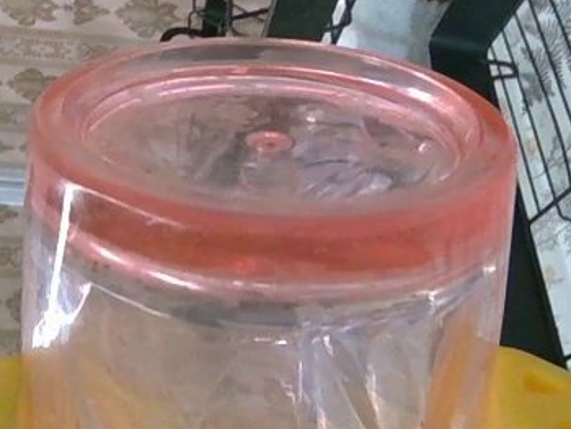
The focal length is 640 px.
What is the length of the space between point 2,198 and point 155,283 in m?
0.969

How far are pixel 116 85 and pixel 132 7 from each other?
0.649 metres

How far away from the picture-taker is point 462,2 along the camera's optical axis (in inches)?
17.87

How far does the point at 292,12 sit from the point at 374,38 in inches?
16.33

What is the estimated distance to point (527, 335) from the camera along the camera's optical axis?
40.1 cm

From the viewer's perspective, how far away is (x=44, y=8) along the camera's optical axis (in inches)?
26.64

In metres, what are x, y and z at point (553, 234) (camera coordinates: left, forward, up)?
(-0.184, 0.452, -0.012)

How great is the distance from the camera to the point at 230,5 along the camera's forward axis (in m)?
0.407

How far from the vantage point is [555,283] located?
449 mm

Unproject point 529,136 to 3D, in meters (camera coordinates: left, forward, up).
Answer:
(-0.181, 0.481, 0.059)

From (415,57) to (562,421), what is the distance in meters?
0.526

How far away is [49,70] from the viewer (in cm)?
76.4

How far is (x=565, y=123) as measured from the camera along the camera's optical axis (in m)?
0.443

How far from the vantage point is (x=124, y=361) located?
2.66 inches

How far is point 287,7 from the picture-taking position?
6.78 inches

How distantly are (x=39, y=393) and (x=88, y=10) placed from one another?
0.685 metres

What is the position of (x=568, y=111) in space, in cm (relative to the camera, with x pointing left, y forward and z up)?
(-19.2, 43.9, 7.1)
